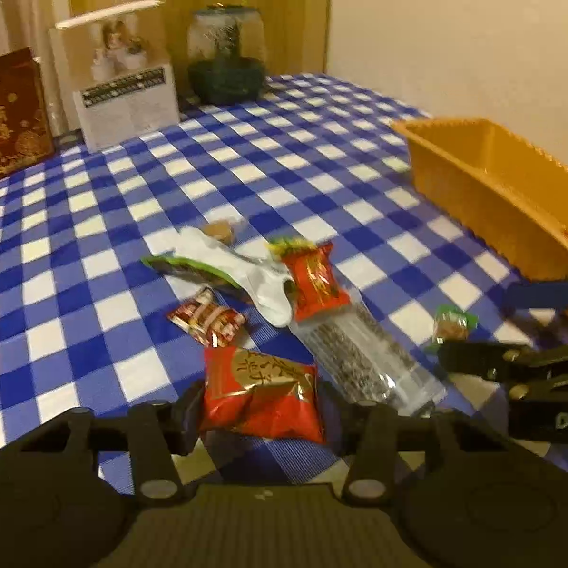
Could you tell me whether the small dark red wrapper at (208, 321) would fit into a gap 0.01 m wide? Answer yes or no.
No.
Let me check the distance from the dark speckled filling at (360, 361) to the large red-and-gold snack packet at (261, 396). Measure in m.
0.068 m.
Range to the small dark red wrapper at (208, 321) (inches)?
8.1 in.
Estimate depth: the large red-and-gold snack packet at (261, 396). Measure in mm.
133 mm.
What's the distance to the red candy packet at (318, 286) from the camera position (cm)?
19.6 cm.
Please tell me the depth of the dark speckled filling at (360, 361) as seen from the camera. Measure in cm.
17.7 cm.
